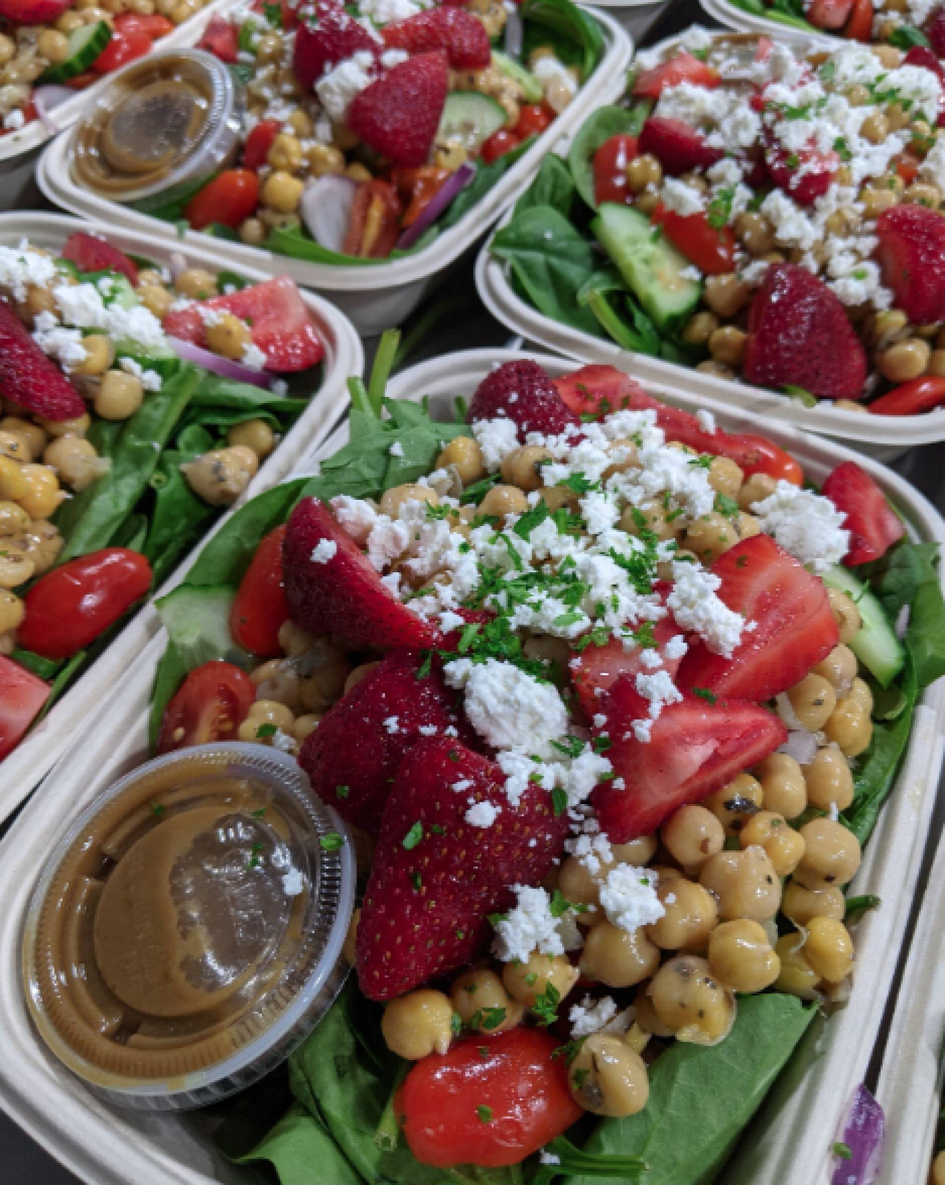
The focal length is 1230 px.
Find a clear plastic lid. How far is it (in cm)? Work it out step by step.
Pixel: (191, 928)
Endpoints: (95, 1088), (291, 757)
Apparent size = sqrt((291 - 95)**2 + (1088 - 757)**2) = 385 px
Actual size ~ 6.8 cm
Distance = focal length * actual size / apparent size = 1230 * 6.8 / 385 = 21.7 cm
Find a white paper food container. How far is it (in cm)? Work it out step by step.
Pixel: (383, 279)
Endpoints: (56, 202), (620, 89)
Apparent size = sqrt((620 - 56)**2 + (202 - 89)**2) = 575 px
Actual size ~ 16.8 cm
Distance = focal length * actual size / apparent size = 1230 * 16.8 / 575 = 35.9 cm
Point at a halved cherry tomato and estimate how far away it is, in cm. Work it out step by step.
Pixel: (486, 1100)
Endpoints: (403, 1126), (567, 1076)
Apparent size = sqrt((567 - 403)**2 + (1126 - 1076)**2) = 171 px
Actual size ~ 2.8 cm
Distance = focal length * actual size / apparent size = 1230 * 2.8 / 171 = 20.1 cm
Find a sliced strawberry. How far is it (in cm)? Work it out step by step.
Pixel: (446, 865)
Endpoints: (377, 998), (498, 768)
Apparent size = sqrt((498 - 377)**2 + (998 - 768)**2) = 260 px
Actual size ~ 4.3 cm
Distance = focal length * actual size / apparent size = 1230 * 4.3 / 260 = 20.3 cm
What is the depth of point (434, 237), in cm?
35.9
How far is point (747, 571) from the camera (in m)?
0.233
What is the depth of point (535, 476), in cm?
25.5
